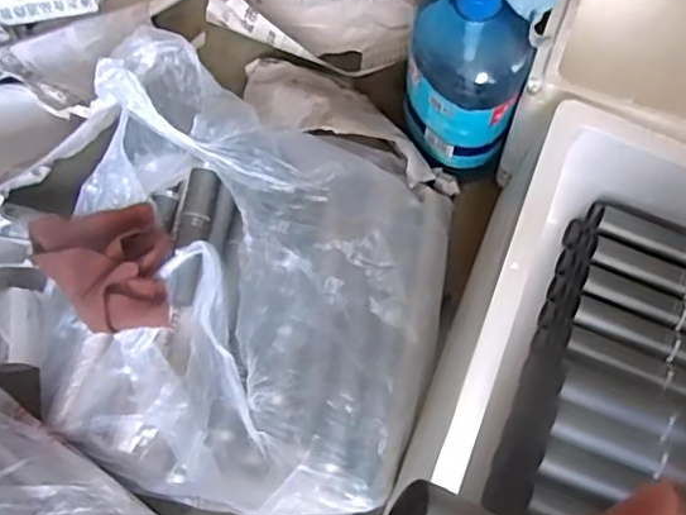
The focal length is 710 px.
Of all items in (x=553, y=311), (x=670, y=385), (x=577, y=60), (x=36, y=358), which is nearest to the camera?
(x=670, y=385)

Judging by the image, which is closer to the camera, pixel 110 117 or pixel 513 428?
pixel 513 428

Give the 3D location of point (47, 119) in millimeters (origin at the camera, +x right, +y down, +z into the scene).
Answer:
(-289, -134, 707)

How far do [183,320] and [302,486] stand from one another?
0.197 m

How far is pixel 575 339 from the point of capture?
0.539 meters

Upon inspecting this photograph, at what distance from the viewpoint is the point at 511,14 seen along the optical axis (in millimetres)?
565

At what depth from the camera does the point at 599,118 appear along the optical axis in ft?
1.737

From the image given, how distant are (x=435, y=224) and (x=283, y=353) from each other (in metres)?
0.194

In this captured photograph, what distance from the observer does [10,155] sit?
684 millimetres

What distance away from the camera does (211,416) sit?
22.97 inches

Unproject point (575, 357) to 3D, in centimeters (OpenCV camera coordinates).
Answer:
(17.5, 7.5, 52.9)

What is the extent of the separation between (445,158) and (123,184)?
0.297m

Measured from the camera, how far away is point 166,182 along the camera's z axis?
0.667 m

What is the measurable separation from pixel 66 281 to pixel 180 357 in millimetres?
118

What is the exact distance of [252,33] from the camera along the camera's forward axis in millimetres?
749

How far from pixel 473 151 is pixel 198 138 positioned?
24.9 centimetres

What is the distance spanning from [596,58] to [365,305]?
39.7 centimetres

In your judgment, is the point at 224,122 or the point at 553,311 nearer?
the point at 553,311

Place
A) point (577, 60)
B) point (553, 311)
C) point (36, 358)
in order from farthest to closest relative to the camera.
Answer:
1. point (577, 60)
2. point (36, 358)
3. point (553, 311)

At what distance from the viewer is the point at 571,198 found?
633 mm

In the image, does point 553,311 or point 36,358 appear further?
point 36,358

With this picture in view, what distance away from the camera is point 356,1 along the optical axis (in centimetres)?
77.6

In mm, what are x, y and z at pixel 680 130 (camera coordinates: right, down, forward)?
(255, -95, 535)
